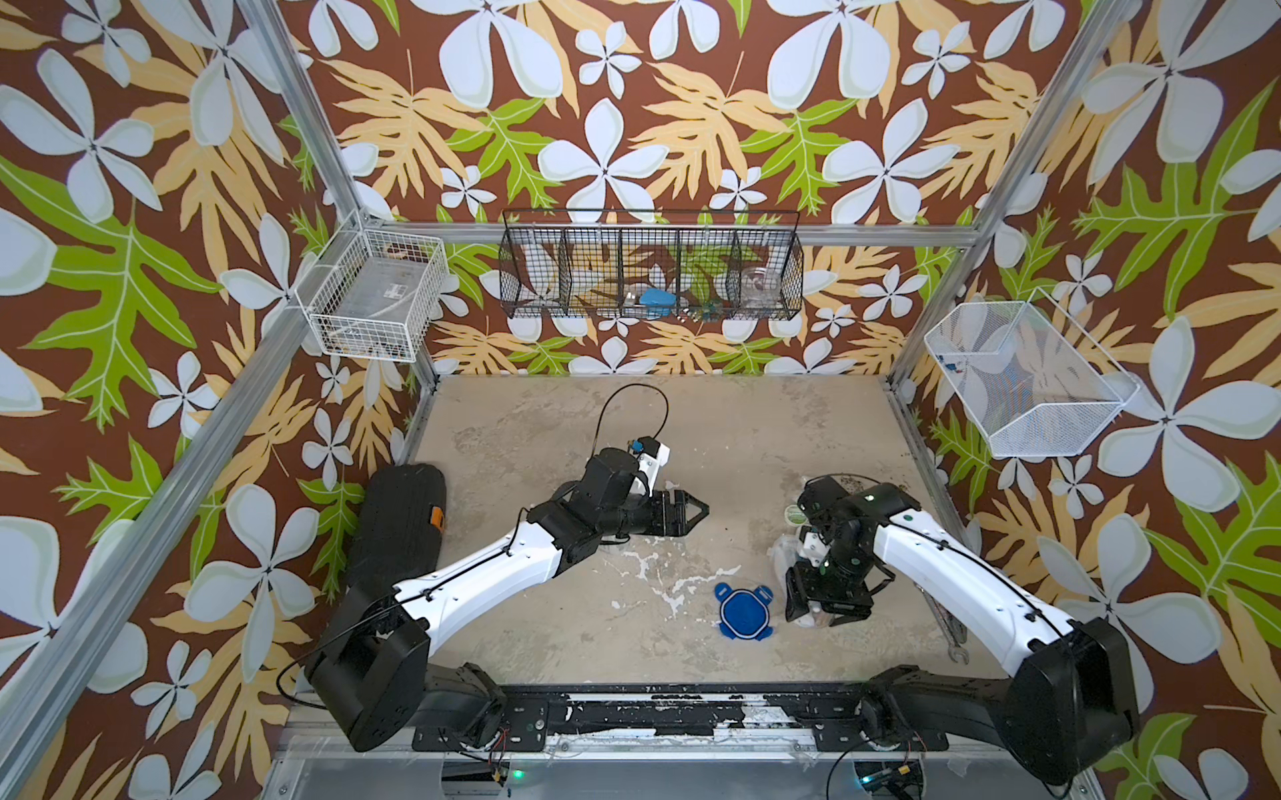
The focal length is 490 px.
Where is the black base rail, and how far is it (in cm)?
(824, 718), 76.0 cm
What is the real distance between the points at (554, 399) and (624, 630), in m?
0.578
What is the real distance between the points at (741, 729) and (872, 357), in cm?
90.1
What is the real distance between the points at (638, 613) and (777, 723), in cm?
27.7
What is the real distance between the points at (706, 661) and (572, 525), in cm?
39.8
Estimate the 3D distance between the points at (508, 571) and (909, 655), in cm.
71.1
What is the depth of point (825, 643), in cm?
83.8
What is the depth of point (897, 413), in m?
1.201
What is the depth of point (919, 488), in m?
1.045
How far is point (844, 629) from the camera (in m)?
0.853
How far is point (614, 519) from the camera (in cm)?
67.0
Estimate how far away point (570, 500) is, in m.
0.646
